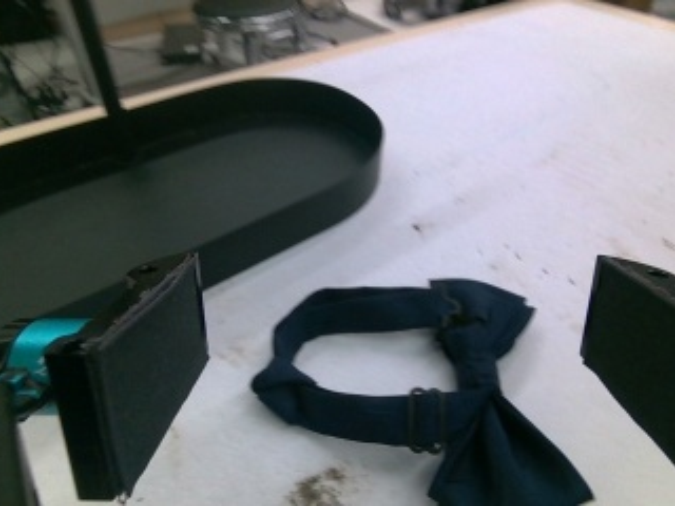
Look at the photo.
So is the black tray near (112,201) further from the camera than 0.1 meters, would you say? Return a boolean.
True

